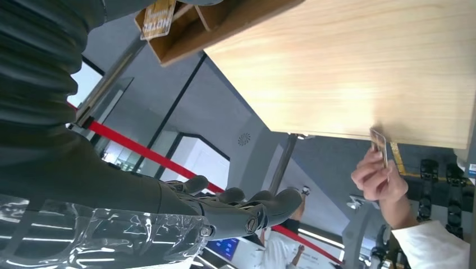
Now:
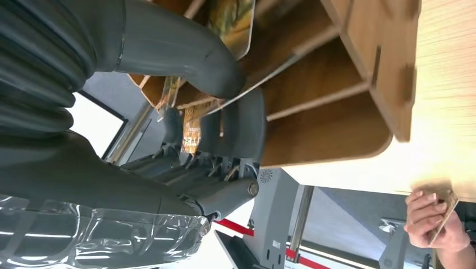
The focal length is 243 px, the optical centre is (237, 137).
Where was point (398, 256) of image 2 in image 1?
[360, 230]
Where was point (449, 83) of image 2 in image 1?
out of view
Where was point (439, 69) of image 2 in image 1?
out of view
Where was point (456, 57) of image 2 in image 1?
out of view
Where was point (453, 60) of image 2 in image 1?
out of view
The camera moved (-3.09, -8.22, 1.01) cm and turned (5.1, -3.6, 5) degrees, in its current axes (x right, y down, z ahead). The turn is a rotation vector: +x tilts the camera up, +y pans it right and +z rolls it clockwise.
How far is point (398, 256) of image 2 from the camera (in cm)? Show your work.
Match in image 1: (360, 230)
Lens distortion: small
Corrected for the turn = (360, 230) rotated by (-5.1, 3.6, -5) degrees = (394, 247)
Disparity in y = 247 - 256 = -9 px, too small to triangulate
Estimated depth: about 225.1 cm
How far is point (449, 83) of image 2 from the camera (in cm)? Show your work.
Match in image 1: out of view, so can't triangulate
Estimated depth: about 21.2 cm
